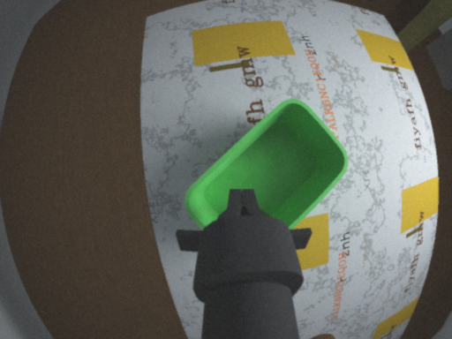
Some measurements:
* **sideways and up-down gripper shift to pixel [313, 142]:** right by 10 centimetres and up by 3 centimetres
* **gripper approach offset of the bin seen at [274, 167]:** 8 centimetres
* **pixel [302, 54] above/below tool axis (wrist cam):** up by 15 centimetres
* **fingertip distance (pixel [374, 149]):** 25 centimetres
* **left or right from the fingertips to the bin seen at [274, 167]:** right
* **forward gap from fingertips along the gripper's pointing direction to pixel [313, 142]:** 7 centimetres
